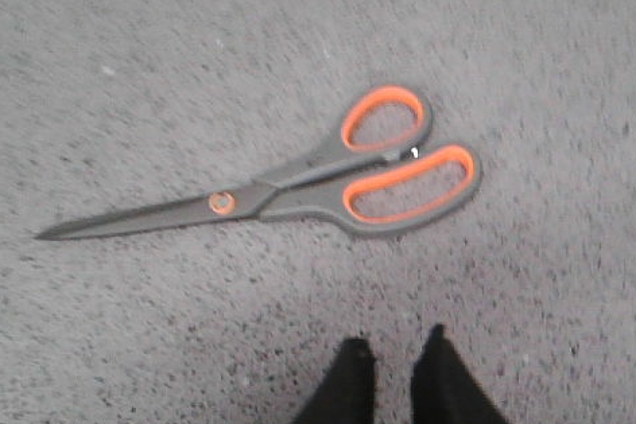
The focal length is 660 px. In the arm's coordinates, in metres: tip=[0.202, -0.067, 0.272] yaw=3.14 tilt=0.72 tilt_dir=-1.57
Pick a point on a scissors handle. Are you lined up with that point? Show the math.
Scissors handle: pixel (329, 201)
Where the gripper would land, going straight down: (395, 386)
Offset right in the picture ≈ -0.027 m
Offset up in the picture ≈ 0.095 m
Picture right, in the arm's axes = (cos(yaw), sin(yaw)) = (cos(3.14), sin(3.14)) = (-1.000, 0.002)
Picture up, in the arm's axes = (-sin(yaw), cos(yaw)) = (-0.002, -1.000)
Move = offset right * picture right + offset up * picture up = -0.027 * (-1.000, 0.002) + 0.095 * (-0.002, -1.000) = (0.027, -0.095) m
Target = tip + move = (0.202, -0.067) + (0.027, -0.095) = (0.229, -0.162) m
Length of the move = sqrt(0.027^2 + (-0.095)^2) = 0.099 m
Lined up (within 0.02 m)? 0.099 >= 0.02, so no
